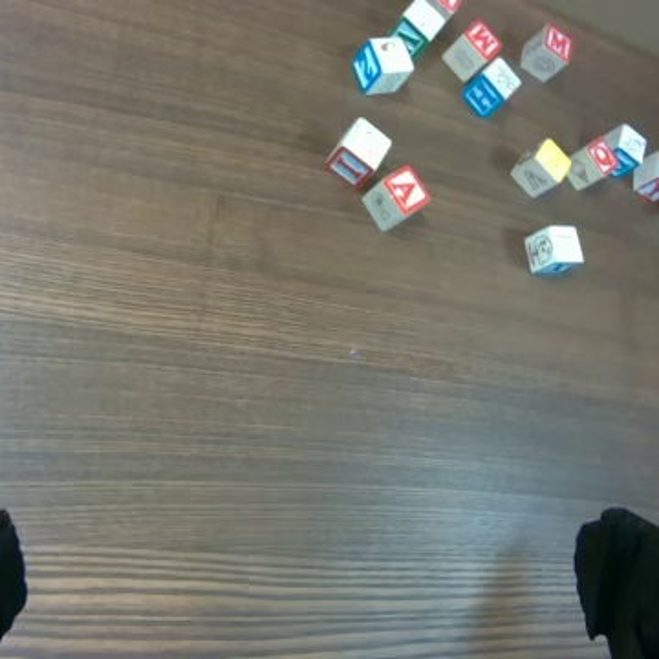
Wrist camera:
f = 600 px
<question>Before I do anything, I need to know how wide the white cube at pixel [553, 244] is.
[1] 40 millimeters
[2] 21 millimeters</question>
<answer>1</answer>
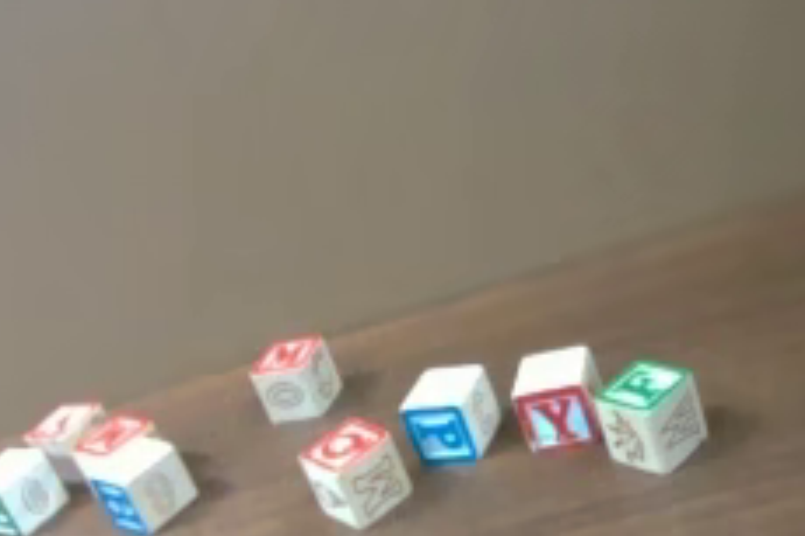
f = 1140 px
<question>Before I do anything, I need to know how wide the blue-print cube at pixel [446, 411] is.
[1] 40 millimeters
[2] 78 millimeters</question>
<answer>1</answer>
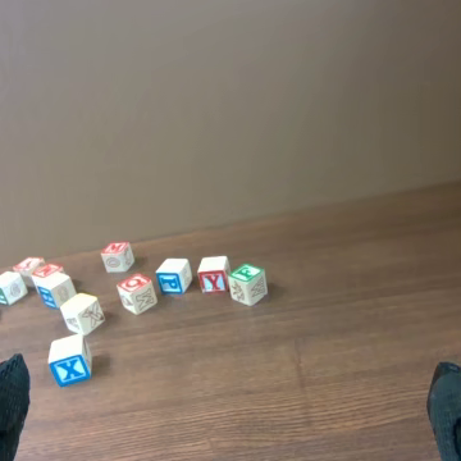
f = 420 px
<question>Before I do anything, I need to know how wide the red-faced cube at pixel [214, 266] is.
[1] 36 millimeters
[2] 58 millimeters
[3] 22 millimeters
[4] 14 millimeters</question>
<answer>1</answer>
